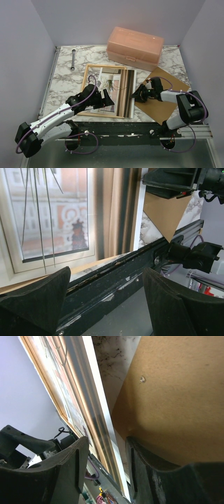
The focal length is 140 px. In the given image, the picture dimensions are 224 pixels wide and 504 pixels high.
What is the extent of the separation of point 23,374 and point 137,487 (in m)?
0.75

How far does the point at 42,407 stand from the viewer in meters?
0.73

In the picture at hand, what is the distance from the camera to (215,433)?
7.0 centimetres

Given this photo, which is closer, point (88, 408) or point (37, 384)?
point (88, 408)

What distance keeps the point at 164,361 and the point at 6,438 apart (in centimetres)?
37.1

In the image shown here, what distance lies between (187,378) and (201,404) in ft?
0.05

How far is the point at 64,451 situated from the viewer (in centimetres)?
9.8

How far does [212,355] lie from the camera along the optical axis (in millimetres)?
57

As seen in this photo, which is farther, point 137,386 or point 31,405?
point 31,405

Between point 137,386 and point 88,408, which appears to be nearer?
point 137,386

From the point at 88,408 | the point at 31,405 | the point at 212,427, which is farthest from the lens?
the point at 31,405

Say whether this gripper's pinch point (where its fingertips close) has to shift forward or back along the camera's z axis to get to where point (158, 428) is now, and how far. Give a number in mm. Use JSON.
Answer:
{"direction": "back", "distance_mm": 43}

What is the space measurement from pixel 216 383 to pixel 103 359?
0.316 feet

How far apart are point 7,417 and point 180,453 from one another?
0.80 metres

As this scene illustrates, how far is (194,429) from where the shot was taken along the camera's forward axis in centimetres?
8.0

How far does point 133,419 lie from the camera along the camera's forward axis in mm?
131

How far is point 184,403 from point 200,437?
2.2 centimetres

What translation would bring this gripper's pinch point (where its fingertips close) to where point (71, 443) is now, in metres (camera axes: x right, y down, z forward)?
(-0.159, 0.071, 0.394)

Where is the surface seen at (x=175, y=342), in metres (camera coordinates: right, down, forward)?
(0.031, -0.039, 0.067)

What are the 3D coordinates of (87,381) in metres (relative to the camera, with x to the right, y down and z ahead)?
(-0.026, -0.041, 0.142)

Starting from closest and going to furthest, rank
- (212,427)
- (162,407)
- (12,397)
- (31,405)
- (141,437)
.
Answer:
(212,427), (162,407), (141,437), (12,397), (31,405)

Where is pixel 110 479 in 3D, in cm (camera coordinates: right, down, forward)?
(-0.9, 18.2, 42.6)

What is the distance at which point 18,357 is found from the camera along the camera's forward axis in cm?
60.8

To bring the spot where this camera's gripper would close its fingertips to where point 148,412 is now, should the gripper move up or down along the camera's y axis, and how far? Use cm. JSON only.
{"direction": "up", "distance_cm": 2.6}

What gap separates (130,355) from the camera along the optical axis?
0.10m

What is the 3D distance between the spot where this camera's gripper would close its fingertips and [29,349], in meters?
0.38

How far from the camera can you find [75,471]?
96 millimetres
